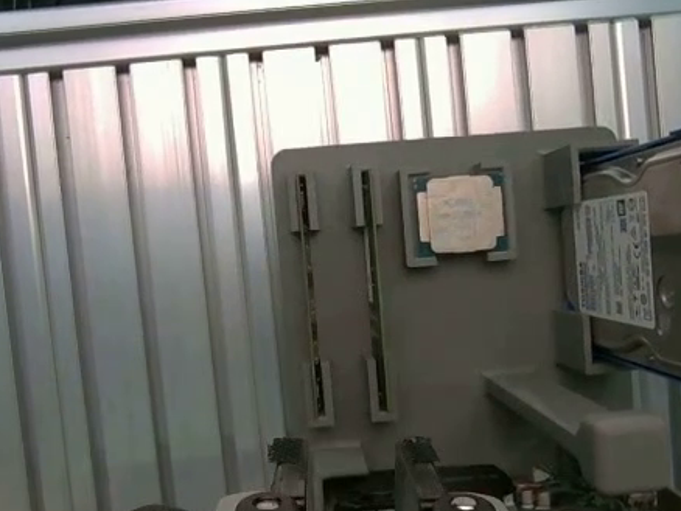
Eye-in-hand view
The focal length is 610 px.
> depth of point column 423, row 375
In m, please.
0.36m
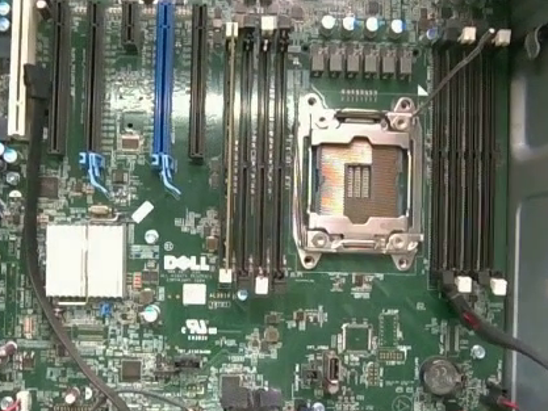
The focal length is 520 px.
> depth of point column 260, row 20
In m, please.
0.30m
